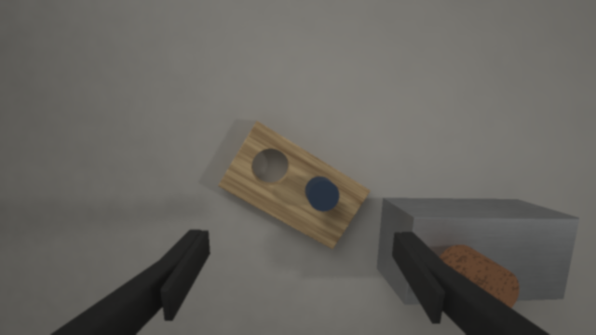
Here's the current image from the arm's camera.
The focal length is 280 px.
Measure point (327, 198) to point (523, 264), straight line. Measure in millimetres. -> 106
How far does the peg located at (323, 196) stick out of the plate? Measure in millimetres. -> 12
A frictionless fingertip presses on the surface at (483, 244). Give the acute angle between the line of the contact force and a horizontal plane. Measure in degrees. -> 90
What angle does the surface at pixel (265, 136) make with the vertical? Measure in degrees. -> 90
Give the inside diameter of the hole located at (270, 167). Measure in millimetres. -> 20
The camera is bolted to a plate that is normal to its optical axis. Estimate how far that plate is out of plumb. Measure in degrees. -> 79
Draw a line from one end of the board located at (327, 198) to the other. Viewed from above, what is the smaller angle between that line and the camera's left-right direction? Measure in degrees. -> 32
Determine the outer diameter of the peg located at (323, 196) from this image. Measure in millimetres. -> 16
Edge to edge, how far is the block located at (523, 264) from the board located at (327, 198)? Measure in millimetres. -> 13
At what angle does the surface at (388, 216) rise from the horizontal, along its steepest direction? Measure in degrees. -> 90
